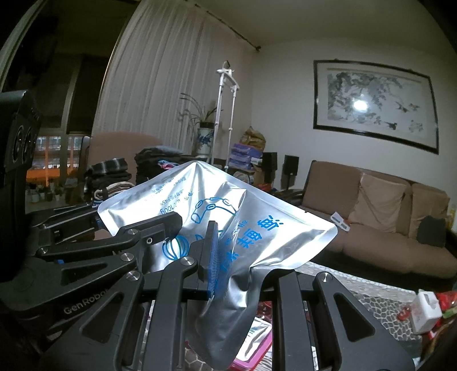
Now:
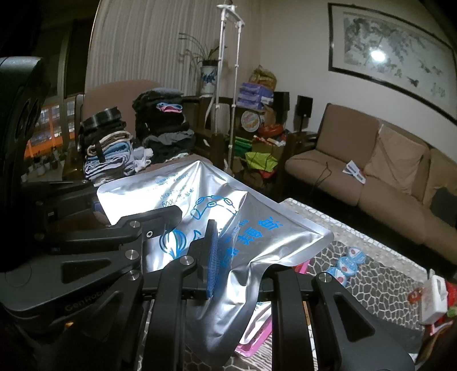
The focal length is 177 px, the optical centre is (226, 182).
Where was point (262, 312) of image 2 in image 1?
[258, 335]
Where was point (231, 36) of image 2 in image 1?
[227, 99]
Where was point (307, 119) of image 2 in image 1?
[294, 177]
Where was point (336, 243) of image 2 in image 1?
hidden
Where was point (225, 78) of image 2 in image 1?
[219, 139]
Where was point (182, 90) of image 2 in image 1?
[180, 149]
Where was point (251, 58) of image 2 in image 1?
[243, 120]
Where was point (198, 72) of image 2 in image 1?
[196, 132]
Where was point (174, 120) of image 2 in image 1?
hidden
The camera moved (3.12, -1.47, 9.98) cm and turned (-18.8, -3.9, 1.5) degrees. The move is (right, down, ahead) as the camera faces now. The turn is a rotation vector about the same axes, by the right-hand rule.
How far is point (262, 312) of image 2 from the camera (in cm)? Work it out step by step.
In image 1: (258, 335)
Lens distortion: too large to triangulate
Depth by eye ≈ 25.0 cm
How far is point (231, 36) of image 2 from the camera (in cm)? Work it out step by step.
In image 1: (227, 99)
Lens distortion: too large to triangulate
Depth by eye ≈ 137.1 cm
